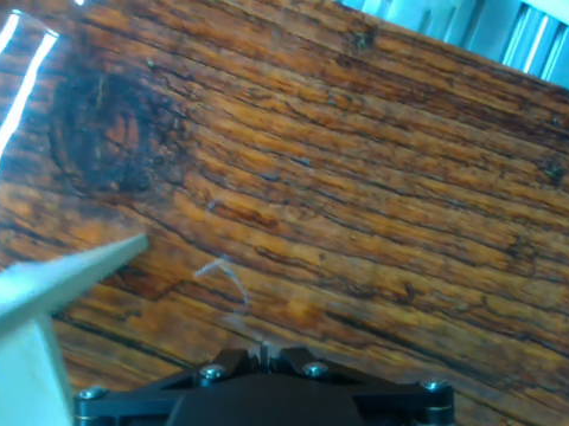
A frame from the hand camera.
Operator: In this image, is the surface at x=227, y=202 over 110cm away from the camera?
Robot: Nope
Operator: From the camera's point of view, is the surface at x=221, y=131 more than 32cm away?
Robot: Yep
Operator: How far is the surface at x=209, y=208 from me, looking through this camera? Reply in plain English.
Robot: Somewhere near 47.7cm.
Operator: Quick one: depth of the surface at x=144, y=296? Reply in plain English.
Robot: About 47.7cm from the camera.
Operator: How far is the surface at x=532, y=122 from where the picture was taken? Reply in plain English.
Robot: The depth is 49.8cm.
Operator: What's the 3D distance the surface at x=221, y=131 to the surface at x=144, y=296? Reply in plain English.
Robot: ~16.2cm
